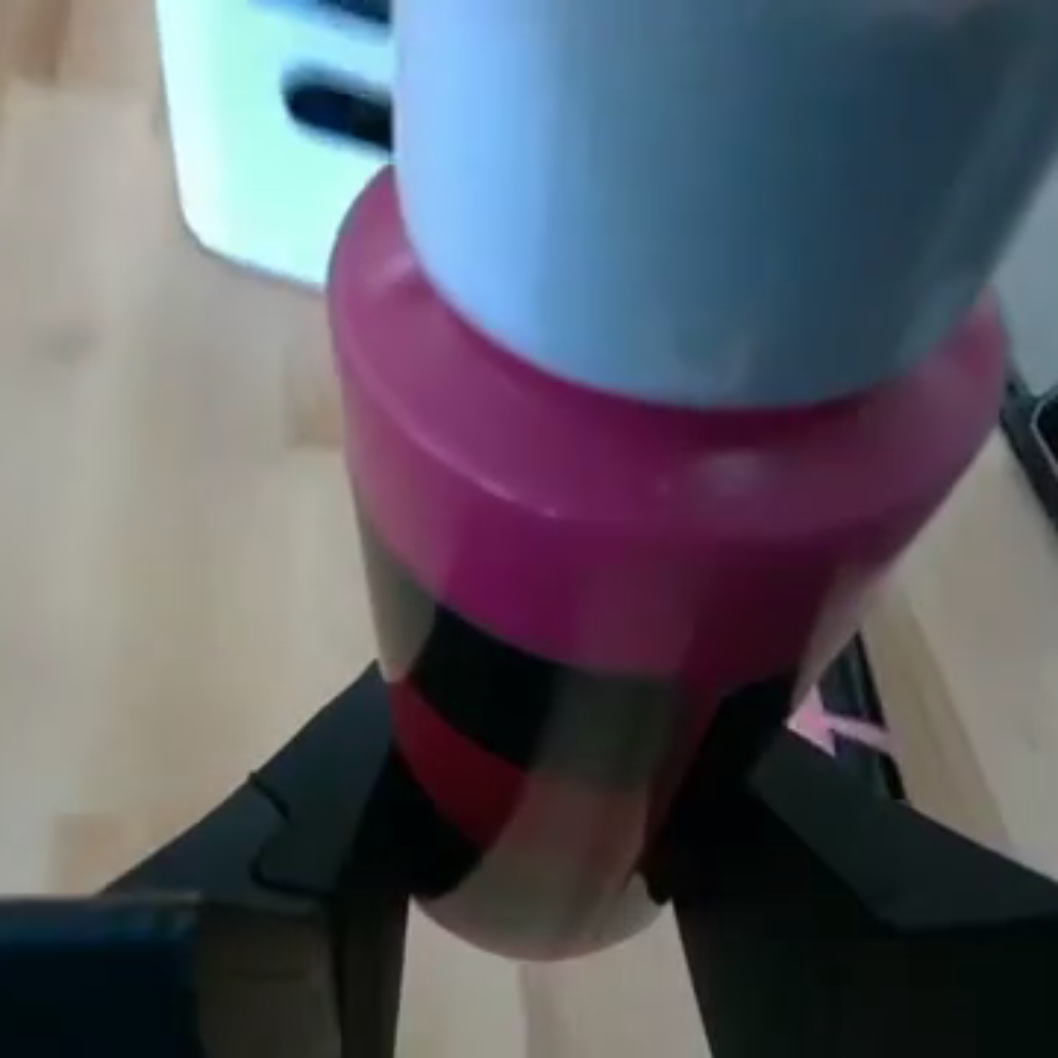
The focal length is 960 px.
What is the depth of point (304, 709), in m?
0.20
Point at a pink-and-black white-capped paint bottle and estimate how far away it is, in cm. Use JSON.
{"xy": [665, 327], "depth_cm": 4.4}
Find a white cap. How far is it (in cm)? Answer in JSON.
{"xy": [718, 177], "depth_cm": 3.8}
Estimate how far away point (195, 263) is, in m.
0.27
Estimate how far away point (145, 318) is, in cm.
25.4
